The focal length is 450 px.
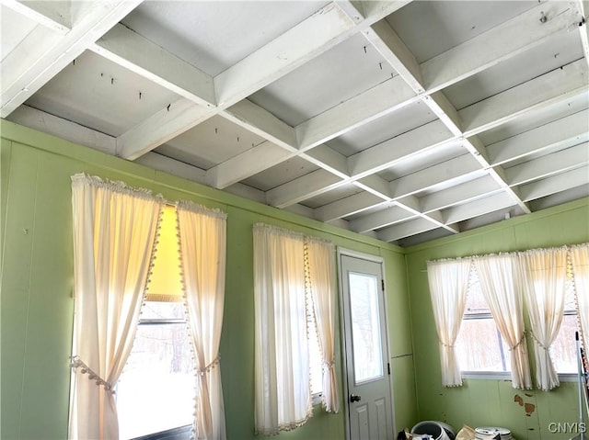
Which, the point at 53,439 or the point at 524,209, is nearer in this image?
the point at 53,439

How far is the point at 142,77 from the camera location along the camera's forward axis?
85.0 inches

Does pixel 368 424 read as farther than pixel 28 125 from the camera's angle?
Yes

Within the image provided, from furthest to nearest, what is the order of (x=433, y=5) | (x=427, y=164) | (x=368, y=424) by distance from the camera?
(x=368, y=424)
(x=427, y=164)
(x=433, y=5)

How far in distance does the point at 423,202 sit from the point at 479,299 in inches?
60.5

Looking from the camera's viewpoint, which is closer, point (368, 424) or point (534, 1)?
point (534, 1)

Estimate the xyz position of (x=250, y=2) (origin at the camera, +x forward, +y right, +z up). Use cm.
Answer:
(183, -18, 88)

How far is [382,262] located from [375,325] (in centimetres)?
76

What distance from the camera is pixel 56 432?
80.4 inches

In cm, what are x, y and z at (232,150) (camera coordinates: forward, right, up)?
(300, -41, 46)

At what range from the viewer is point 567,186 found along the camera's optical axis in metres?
4.36

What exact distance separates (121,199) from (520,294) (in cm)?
425

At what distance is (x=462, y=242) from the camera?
5.42 m

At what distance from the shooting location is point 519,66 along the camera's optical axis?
254cm

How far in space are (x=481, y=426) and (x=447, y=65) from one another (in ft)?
13.9

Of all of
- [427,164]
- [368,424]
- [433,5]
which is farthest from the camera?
[368,424]

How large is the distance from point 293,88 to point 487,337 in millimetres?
4003

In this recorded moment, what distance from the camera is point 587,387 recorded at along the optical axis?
14.1ft

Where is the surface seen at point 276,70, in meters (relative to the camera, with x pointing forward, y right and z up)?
(2.04, -0.08, 0.68)

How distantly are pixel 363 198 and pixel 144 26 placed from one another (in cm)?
262

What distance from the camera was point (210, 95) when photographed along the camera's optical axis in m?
2.22

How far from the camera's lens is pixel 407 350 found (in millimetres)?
5469

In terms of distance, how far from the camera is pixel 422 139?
119 inches
